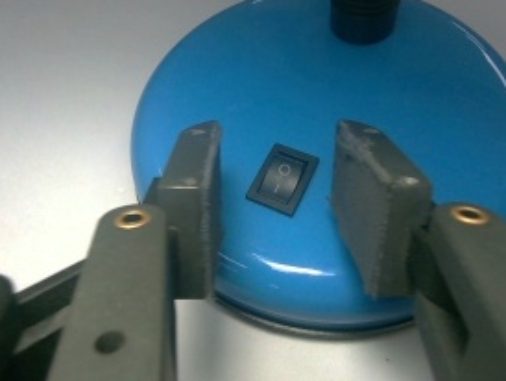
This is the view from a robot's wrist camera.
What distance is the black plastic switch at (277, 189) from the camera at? Approximately 12 cm.
